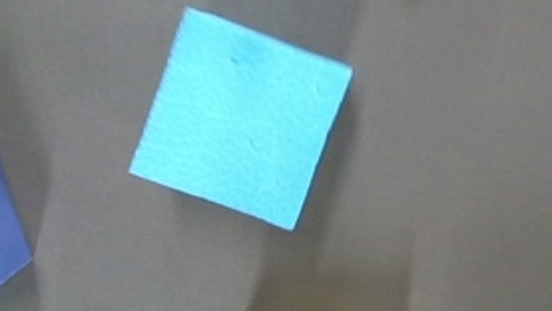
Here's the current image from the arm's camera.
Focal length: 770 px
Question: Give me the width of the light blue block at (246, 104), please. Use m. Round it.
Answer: 0.06 metres

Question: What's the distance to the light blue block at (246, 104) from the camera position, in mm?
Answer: 259 millimetres

